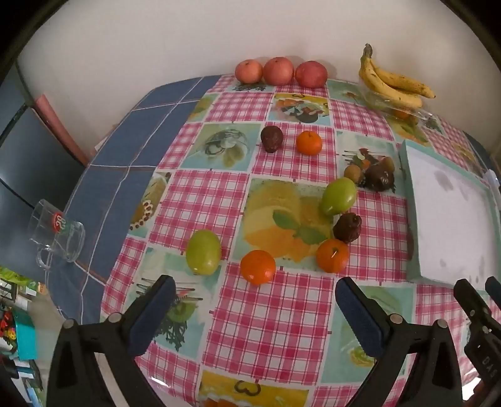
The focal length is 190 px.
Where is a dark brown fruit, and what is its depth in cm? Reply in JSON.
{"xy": [272, 136], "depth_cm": 26.0}
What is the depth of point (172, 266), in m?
0.22
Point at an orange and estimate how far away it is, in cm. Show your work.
Position in the image: (258, 266)
Edge pixels: (258, 249), (258, 285)
Span in pixels = 285 − 249 = 36 px
Actual span ≈ 3.5 cm
Distance from the camera = focal length × actual span / span in pixels = 190 × 3.5 / 36 = 18.5 cm
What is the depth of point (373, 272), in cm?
18.8
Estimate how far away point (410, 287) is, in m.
0.17
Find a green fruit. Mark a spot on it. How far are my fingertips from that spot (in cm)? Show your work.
Where the fingertips would meet: at (253, 270), depth ≈ 13.1 cm
Green fruit: at (204, 246), depth ≈ 19.2 cm
Ahead = object depth − fingertip depth = 19.2 − 13.1 = 6.1 cm
Right of the fingertips ≈ -5.1 cm
Down from the fingertips ≈ -0.8 cm
Total distance = √(ahead² + right² + down²) = √(6.1² + (-5.1)² + (-0.8)²) = 8.0 cm
